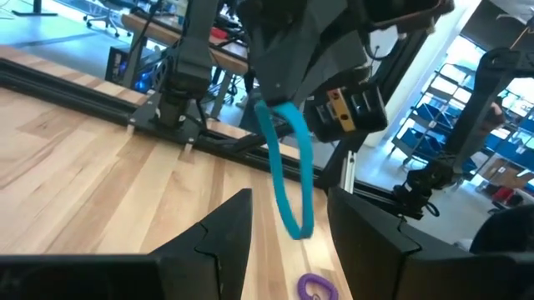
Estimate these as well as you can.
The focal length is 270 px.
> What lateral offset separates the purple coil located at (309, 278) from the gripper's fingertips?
1.6 inches to the right
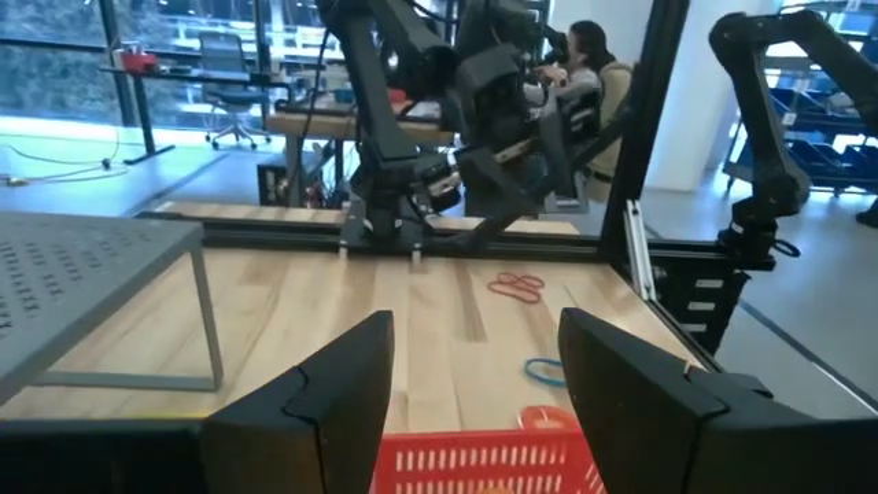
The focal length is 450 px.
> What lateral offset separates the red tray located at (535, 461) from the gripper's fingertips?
2.1 inches to the right
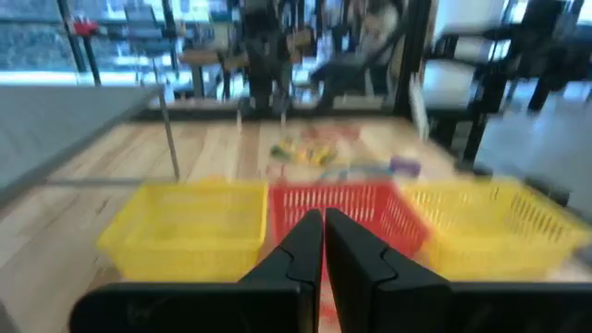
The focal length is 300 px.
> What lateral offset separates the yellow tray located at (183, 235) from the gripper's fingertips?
5.9 inches to the left
